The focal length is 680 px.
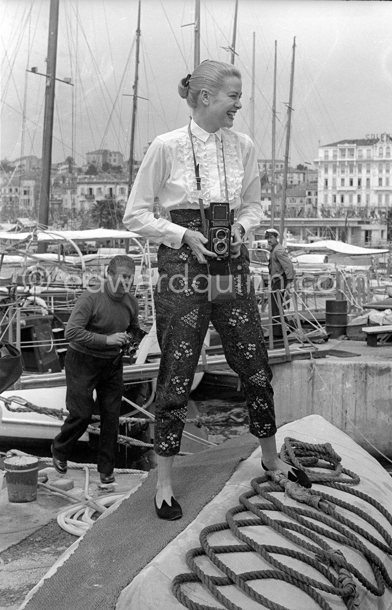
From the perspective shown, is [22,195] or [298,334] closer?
[298,334]

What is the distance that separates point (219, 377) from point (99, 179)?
24.5 metres

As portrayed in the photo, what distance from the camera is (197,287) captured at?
2.95 meters

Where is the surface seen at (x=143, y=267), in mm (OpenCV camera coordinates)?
(-1397, -998, 18219)

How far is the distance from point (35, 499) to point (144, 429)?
6.05 metres

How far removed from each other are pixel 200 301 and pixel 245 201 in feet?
2.10

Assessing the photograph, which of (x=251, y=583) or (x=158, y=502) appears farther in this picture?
(x=158, y=502)

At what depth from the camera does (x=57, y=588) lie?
8.18 ft

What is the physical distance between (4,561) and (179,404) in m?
1.25

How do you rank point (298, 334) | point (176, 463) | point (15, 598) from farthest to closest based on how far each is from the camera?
point (298, 334) → point (176, 463) → point (15, 598)

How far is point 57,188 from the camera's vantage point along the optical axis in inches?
1168

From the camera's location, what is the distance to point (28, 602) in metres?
2.47

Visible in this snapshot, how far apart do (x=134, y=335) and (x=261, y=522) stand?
2735mm

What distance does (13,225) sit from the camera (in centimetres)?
2027

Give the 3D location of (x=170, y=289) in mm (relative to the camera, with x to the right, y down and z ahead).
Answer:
(-112, -68, 2957)

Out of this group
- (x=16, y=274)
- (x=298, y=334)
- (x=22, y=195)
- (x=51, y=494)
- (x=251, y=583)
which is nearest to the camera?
(x=251, y=583)

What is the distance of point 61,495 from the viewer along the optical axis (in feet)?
15.2

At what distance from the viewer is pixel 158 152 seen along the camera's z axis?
297 centimetres

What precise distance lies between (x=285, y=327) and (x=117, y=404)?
21.9 feet

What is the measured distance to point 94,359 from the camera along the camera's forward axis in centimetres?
525

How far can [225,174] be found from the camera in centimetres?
307

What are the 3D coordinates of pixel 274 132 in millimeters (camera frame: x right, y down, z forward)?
(4658, -10169, 40094)

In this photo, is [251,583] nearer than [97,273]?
Yes
